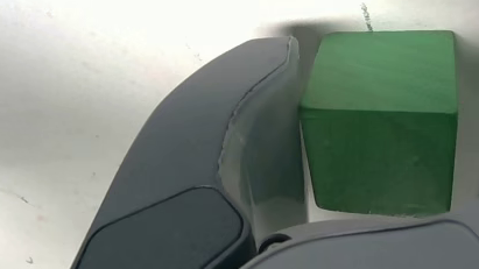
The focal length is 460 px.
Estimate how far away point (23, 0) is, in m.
0.170
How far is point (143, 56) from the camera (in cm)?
17.2
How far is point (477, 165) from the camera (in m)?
0.165
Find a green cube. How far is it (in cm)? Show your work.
Pixel: (384, 124)
Edges: (301, 123), (457, 123)
Apparent size = 457 - 301 = 156 px
Physical size: about 3.8 cm
Depth = focal length * physical size / apparent size = 460 * 3.8 / 156 = 11.2 cm
